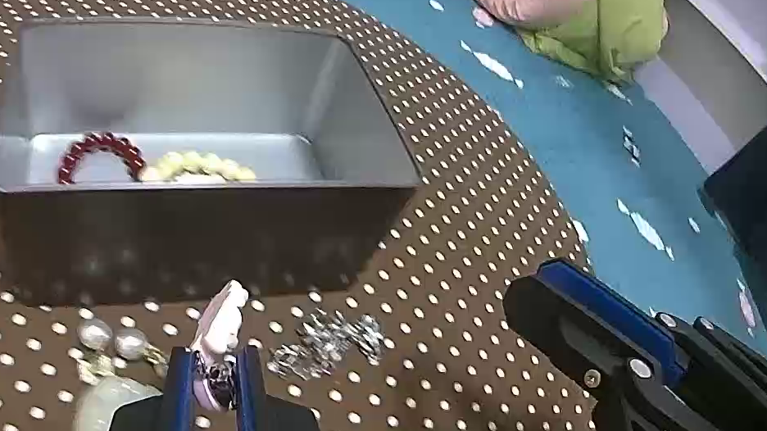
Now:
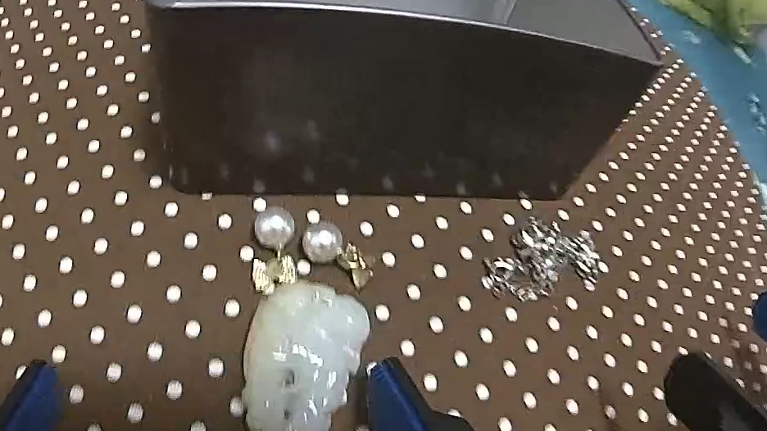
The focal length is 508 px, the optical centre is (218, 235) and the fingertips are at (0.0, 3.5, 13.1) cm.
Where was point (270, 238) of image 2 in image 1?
[91, 342]
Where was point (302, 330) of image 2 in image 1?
[112, 412]
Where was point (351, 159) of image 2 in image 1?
[163, 273]
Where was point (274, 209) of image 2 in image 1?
[94, 319]
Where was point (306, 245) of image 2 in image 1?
[119, 346]
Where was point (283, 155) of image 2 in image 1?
[104, 275]
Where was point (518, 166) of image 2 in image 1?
[308, 266]
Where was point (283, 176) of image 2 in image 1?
[106, 289]
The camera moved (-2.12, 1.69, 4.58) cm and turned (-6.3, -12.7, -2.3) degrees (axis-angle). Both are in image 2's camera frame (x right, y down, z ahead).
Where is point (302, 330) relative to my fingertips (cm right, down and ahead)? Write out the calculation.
In image 1: (112, 412)
Lens distortion: too large to triangulate
Estimated depth ≈ 12.5 cm
Right of the camera = (x - centre x) × depth / focal length = (302 - 218) × 12.5 / 508 = 2.1 cm
Down from the camera = (y - centre y) × depth / focal length = (330 - 235) × 12.5 / 508 = 2.3 cm
Offset = (right, down, depth) - fingertips = (2.1, 2.3, 12.5) - (0.0, 3.5, 13.1) = (2.1, -1.2, -0.6) cm
Would the fingertips close on that exact spot? maybe
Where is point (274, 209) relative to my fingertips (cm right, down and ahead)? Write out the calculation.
In image 1: (94, 319)
Lens distortion: too large to triangulate
Estimated depth ≈ 14.2 cm
Right of the camera = (x - centre x) × depth / focal length = (274 - 218) × 14.2 / 508 = 1.6 cm
Down from the camera = (y - centre y) × depth / focal length = (209 - 235) × 14.2 / 508 = -0.7 cm
Offset = (right, down, depth) - fingertips = (1.6, -0.7, 14.2) - (0.0, 3.5, 13.1) = (1.6, -4.2, 1.1) cm
Would the fingertips close on that exact spot? no
